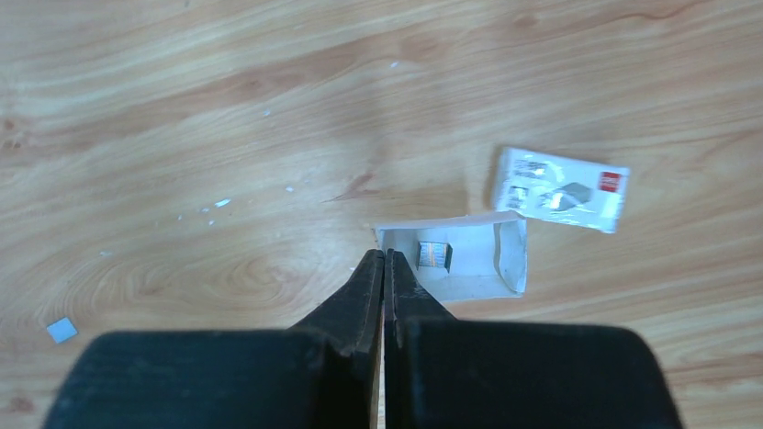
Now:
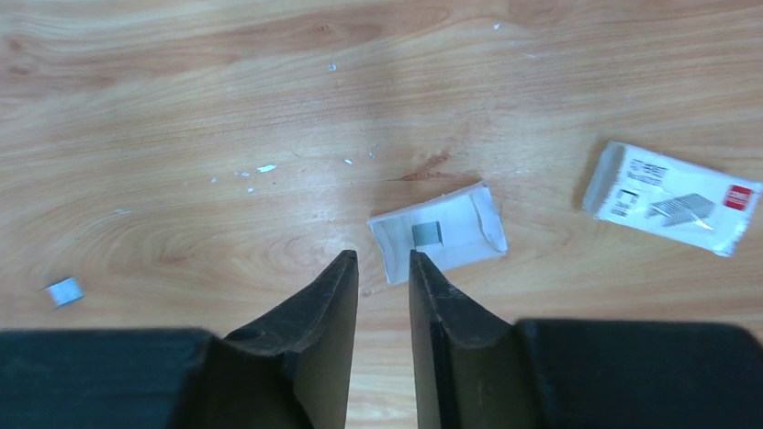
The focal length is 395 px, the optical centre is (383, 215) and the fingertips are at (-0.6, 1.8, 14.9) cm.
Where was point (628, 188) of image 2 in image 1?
[518, 184]
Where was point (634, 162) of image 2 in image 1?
[518, 161]
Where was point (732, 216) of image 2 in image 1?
[608, 198]
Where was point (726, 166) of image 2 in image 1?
[607, 157]
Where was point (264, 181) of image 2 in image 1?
[222, 214]
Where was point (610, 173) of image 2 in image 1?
[504, 173]
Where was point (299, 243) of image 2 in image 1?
[257, 265]
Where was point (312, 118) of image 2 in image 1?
[255, 157]
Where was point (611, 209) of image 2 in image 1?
[507, 204]
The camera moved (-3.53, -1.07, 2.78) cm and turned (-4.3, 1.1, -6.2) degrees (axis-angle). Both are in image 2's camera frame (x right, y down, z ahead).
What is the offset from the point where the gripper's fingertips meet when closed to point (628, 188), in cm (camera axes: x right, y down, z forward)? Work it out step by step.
Match in image 1: (518, 184)
Lens distortion: small
Corrected for the turn = (518, 184) rotated by (4.3, -1.1, 6.2) degrees = (515, 169)
Disparity in x = 515 − 628 = -113 px
Pixels from centre = 515 − 383 = 132 px
Depth = (focal length × move right − pixels from centre × move ahead) / disparity = (395 × (-3.53) − 132 × 2.78) / (-113) = (-1394.35 − 366.96) / (-113) = -1761.31 / (-113) = 15.6 cm
Right of the camera = (x − centre x) × depth / focal length = (628 − 383) × 15.6 / 395 = 9.7 cm
Down from the camera = (y − centre y) × depth / focal length = (188 − 215) × 15.6 / 395 = -1.1 cm
Offset = (right, down, depth) − fingertips = (9.7, -1.1, 15.6) − (-0.6, 1.8, 14.9) = (10.3, -2.9, 0.7) cm
If I closed now, would that point be between the fingertips? no
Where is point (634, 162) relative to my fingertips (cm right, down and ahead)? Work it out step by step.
Match in image 1: (518, 161)
Lens distortion: small
Corrected for the turn = (518, 161) rotated by (4.3, -1.1, 6.2) degrees = (518, 146)
Disparity in x = 518 − 634 = -116 px
Pixels from centre = 518 − 383 = 135 px
Depth = (focal length × move right − pixels from centre × move ahead) / disparity = (395 × (-3.53) − 135 × 2.78) / (-116) = (-1394.35 − 375.3) / (-116) = -1769.65 / (-116) = 15.3 cm
Right of the camera ≈ 9.9 cm
Down from the camera ≈ -2.1 cm
Offset = (right, down, depth) − fingertips = (9.9, -2.1, 15.3) − (-0.6, 1.8, 14.9) = (10.5, -3.9, 0.4) cm
If I closed now, would that point be between the fingertips? no
